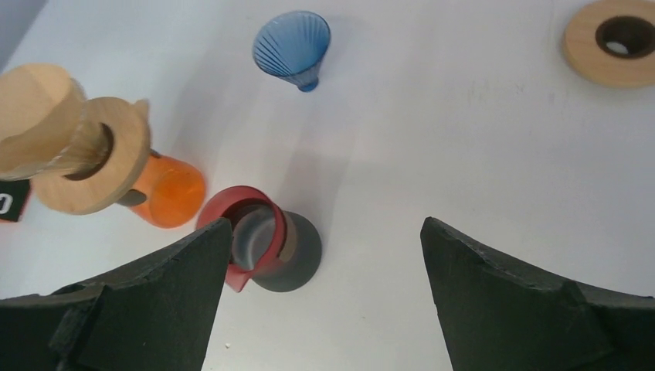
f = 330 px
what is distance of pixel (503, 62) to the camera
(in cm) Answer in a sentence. Pixel (503, 62) is at a depth of 41.6 centimetres.
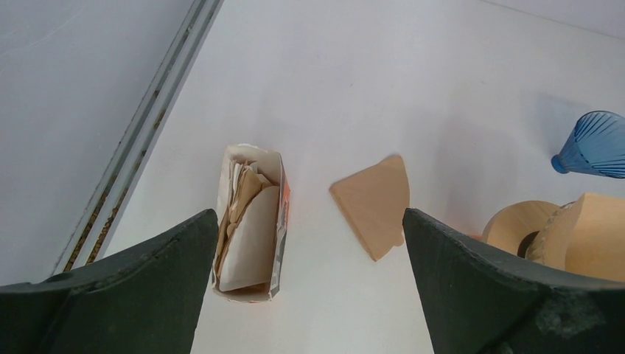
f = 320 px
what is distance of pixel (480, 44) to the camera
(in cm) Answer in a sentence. Pixel (480, 44) is at a depth of 54.0 centimetres.
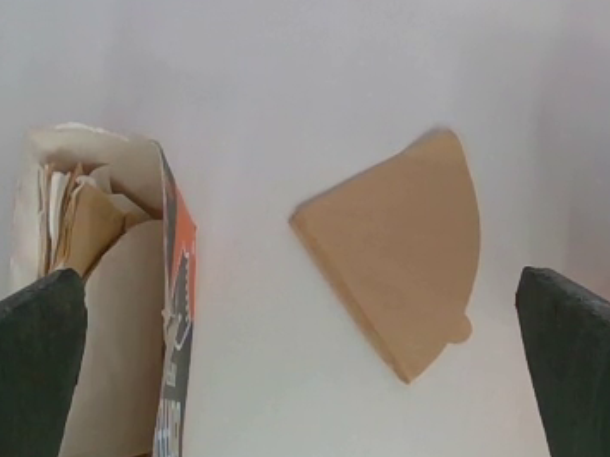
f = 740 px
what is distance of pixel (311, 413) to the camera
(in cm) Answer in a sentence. Pixel (311, 413) is at a depth of 40.1 centimetres.
